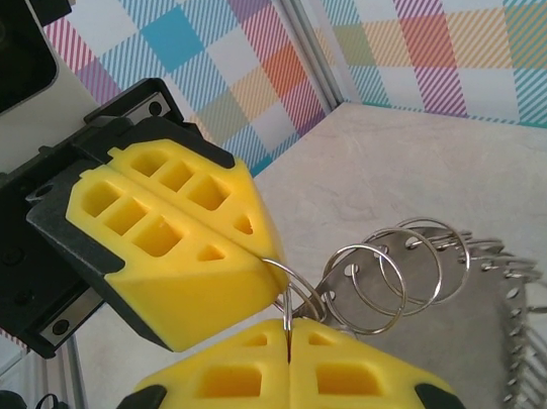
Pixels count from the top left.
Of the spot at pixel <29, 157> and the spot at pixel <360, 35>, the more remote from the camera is the spot at pixel <360, 35>.
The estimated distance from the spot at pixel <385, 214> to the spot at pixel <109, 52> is 53cm.
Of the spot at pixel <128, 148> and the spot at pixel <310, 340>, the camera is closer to the spot at pixel <310, 340>.
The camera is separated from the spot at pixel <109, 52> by 67cm.
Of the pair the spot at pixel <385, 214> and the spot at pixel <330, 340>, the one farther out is the spot at pixel <385, 214>.
